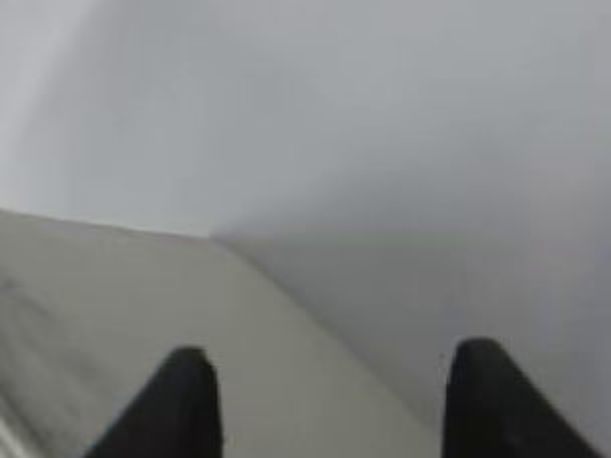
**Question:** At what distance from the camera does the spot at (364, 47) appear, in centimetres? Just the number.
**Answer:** 28

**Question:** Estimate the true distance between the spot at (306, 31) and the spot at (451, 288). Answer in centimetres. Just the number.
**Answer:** 9

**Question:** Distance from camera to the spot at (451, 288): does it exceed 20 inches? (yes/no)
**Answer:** No

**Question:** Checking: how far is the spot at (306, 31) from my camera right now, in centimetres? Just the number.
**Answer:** 29

